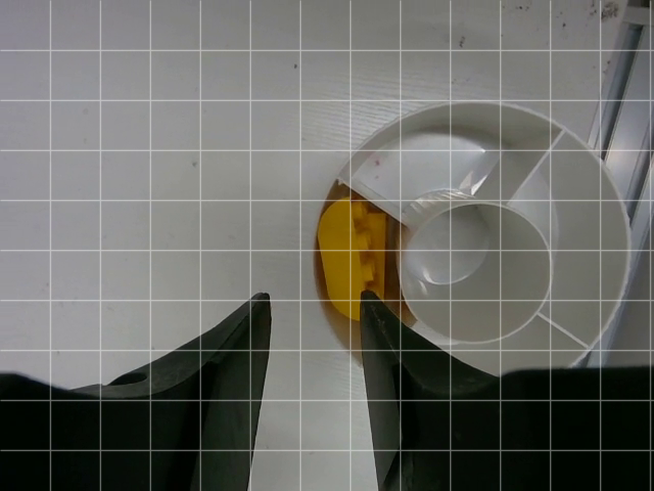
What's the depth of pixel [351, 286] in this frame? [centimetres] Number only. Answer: 20.4
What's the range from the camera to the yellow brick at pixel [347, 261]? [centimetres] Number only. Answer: 20.2
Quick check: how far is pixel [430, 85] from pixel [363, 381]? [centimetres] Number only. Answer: 21.8
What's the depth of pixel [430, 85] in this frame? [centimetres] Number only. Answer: 26.7
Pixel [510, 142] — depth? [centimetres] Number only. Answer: 23.5
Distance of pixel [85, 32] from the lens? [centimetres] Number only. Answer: 28.9
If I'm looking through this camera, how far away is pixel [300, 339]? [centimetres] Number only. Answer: 31.0
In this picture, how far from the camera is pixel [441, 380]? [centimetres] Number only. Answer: 7.1
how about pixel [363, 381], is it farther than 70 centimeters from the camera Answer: No.
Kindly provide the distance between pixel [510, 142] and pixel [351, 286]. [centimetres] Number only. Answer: 12.9
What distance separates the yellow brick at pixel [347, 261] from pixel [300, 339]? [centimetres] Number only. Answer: 12.9
